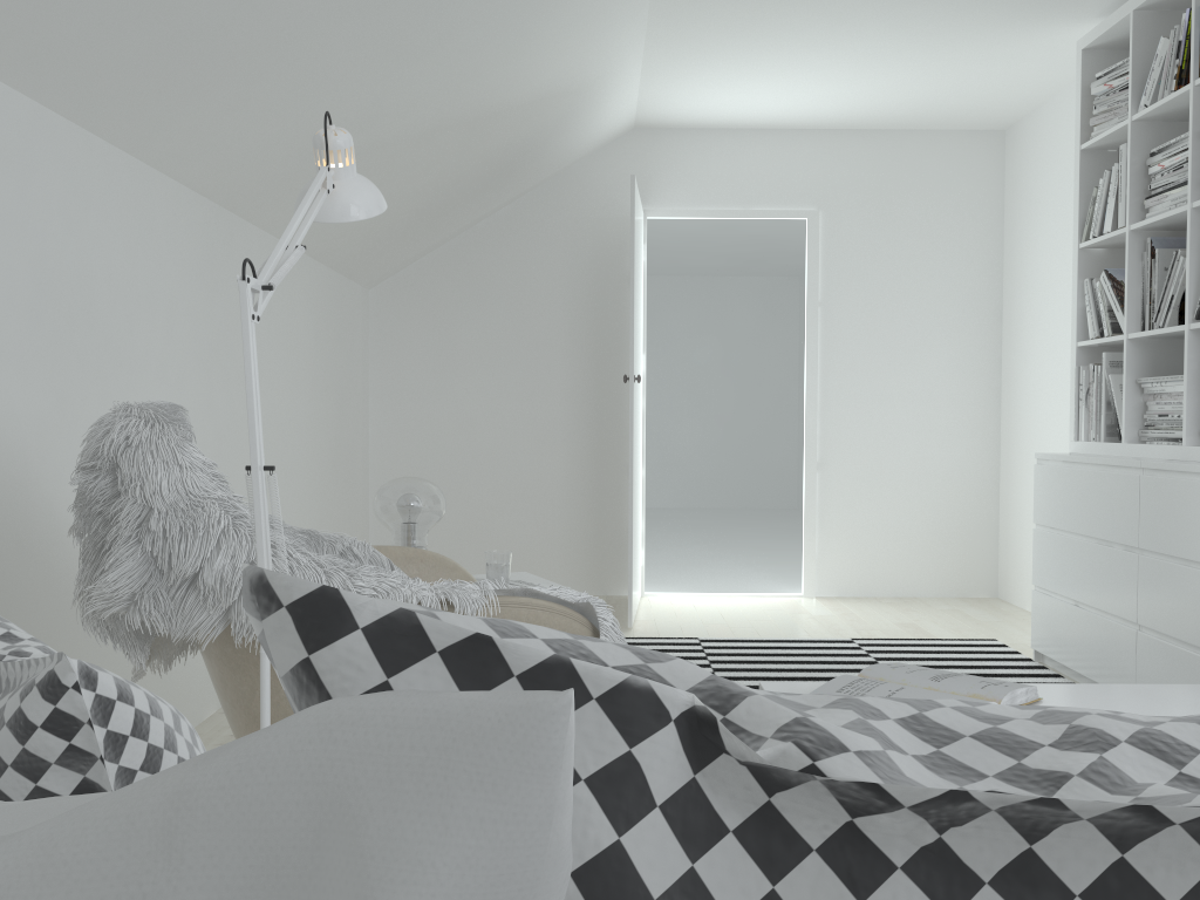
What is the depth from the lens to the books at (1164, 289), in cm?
358.6
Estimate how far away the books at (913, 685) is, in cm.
154.7
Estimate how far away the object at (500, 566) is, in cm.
253.0
